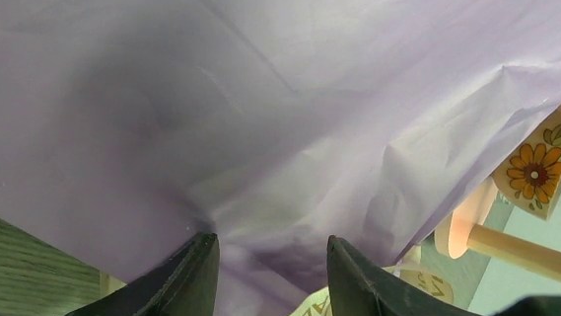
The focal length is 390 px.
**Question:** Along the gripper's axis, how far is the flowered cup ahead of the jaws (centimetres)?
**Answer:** approximately 15.3cm

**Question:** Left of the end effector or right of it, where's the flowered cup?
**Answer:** right

